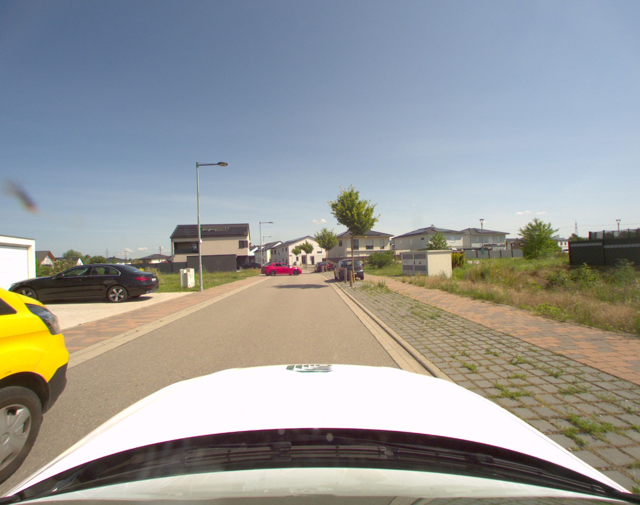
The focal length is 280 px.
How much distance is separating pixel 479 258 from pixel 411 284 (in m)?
36.7

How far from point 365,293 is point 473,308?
4.72m

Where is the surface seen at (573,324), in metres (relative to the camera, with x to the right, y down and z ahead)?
(4.70, 1.34, 5.48)

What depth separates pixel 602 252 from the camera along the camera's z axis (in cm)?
2071

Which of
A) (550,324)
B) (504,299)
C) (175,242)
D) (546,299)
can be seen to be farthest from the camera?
(175,242)

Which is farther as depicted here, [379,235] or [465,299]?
[379,235]

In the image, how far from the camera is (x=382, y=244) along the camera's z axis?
57969mm

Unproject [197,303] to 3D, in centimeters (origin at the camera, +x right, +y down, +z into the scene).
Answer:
(-445, 181, 980)

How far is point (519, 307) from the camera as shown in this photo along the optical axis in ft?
23.8

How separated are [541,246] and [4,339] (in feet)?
122

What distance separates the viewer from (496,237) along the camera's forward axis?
67929 mm

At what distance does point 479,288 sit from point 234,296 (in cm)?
907

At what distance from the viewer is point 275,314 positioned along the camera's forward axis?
307 inches

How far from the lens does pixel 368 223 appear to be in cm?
1539

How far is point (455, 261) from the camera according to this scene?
24193 millimetres

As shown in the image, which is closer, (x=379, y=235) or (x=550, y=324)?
(x=550, y=324)

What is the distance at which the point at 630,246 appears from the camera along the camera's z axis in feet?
63.6

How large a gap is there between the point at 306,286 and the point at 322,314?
8280 mm

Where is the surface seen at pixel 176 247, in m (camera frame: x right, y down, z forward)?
(-27.25, -0.98, 51.08)

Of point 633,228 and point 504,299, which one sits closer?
point 504,299

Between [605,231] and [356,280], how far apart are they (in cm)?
1838

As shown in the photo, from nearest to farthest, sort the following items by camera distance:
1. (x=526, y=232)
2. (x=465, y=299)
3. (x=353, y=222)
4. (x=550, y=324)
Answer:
(x=550, y=324)
(x=465, y=299)
(x=353, y=222)
(x=526, y=232)

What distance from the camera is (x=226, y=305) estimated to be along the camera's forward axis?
919cm
